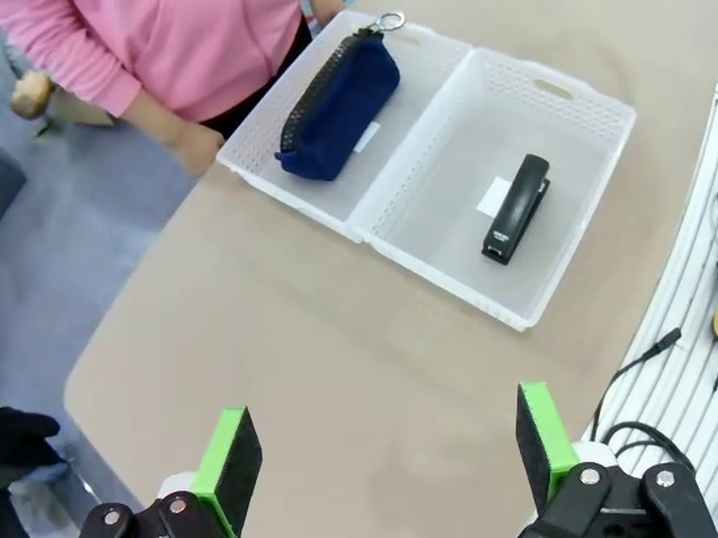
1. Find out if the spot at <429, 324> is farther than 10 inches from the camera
Yes.
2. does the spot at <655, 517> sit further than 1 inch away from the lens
Yes.
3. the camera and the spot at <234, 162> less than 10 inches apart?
No.
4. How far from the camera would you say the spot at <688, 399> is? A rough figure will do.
Around 21 inches.
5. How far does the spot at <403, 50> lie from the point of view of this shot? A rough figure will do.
Around 24 inches.
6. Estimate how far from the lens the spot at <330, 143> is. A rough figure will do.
Around 23 inches.
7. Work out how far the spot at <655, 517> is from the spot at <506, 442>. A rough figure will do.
Around 16 inches.
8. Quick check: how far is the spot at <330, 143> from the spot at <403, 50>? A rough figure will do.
Around 7 inches.
